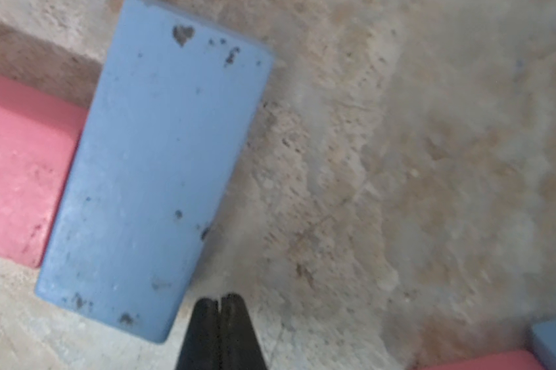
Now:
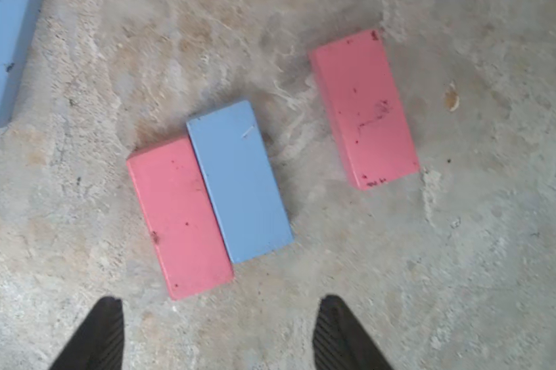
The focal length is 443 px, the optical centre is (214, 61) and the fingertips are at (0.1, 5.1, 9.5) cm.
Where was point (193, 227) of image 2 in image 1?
out of view
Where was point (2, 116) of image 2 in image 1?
[179, 312]
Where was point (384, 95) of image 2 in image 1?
out of view
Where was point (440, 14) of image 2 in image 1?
out of view
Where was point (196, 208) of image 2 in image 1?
out of view
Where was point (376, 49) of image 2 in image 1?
out of view
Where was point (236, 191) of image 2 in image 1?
out of view
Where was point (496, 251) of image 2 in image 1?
out of view
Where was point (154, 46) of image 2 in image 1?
[485, 181]
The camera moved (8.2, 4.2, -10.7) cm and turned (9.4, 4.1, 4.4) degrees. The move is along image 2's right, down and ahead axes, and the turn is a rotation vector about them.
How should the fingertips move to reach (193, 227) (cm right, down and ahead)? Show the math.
In image 1: out of view, so can't triangulate
Depth by eye ≈ 18.9 cm
Right of the camera ≈ -0.9 cm
Down from the camera ≈ 6.6 cm
From the fingertips = (right, down, depth) - fingertips = (-0.9, 6.6, 18.9) - (0.1, 5.1, 9.5) = (-1.0, 1.5, 9.4) cm
Between the fingers? no
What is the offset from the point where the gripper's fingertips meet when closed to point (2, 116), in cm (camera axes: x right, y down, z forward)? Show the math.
In image 1: (179, 312)
Lens distortion: small
Without the rotation = (179, 312) rotated by (-9.4, -4.1, -4.4) degrees = (166, 425)
Disparity in y = 425 - 116 = 309 px
Pixels from centre = 425 - 61 = 364 px
Depth = (focal length · move down - pixels from centre · move ahead) / disparity = (443 · 4.2 - 364 · (-10.7)) / 309 = (1860.6 - (-3894.8)) / 309 = 5755.4 / 309 = 18.6 cm
Right of the camera ≈ -8.9 cm
Down from the camera ≈ 2.1 cm
From the fingertips = (right, down, depth) - fingertips = (-8.9, 2.1, 18.6) - (0.1, 5.1, 9.5) = (-9.0, -3.0, 9.1) cm
Between the fingers? no
